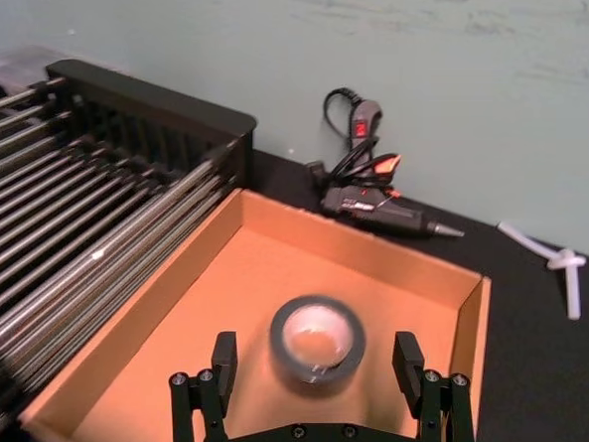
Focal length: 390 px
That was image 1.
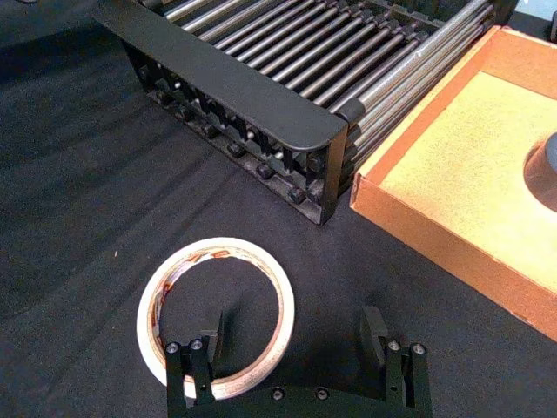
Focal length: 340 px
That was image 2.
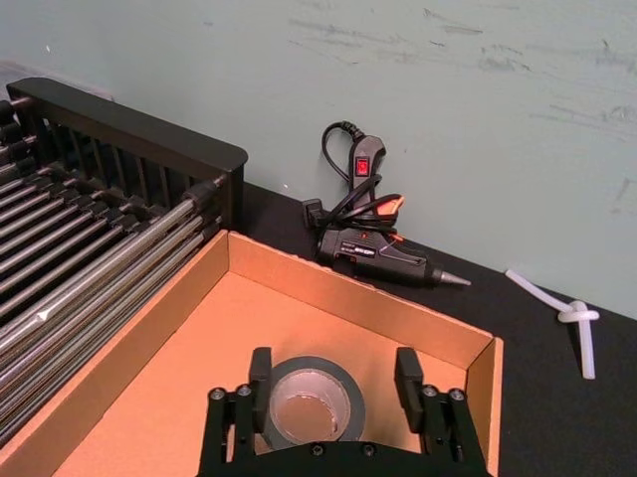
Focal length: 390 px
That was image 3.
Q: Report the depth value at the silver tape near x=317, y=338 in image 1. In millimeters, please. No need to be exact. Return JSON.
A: {"value_mm": 267}
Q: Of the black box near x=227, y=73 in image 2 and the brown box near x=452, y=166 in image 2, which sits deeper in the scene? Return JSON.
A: {"value": "brown box"}
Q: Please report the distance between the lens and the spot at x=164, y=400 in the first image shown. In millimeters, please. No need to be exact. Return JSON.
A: {"value_mm": 230}
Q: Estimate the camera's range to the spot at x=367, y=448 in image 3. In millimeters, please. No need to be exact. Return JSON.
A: {"value_mm": 121}
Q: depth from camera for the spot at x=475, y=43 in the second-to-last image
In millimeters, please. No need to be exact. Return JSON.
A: {"value_mm": 276}
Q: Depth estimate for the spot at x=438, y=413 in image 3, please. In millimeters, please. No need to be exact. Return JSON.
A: {"value_mm": 153}
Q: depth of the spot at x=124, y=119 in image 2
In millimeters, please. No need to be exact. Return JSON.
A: {"value_mm": 312}
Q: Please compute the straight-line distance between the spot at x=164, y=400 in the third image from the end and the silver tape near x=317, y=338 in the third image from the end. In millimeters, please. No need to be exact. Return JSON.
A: {"value_mm": 103}
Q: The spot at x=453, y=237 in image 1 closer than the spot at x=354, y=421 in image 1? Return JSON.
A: {"value": false}
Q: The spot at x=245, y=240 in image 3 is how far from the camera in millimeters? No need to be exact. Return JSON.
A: {"value_mm": 282}
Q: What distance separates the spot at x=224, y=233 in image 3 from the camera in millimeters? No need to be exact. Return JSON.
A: {"value_mm": 281}
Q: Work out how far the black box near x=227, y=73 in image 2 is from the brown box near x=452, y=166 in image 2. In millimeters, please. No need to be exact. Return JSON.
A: {"value_mm": 176}
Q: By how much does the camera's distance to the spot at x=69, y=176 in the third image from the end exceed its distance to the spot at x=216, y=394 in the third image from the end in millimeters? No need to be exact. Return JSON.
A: {"value_mm": 221}
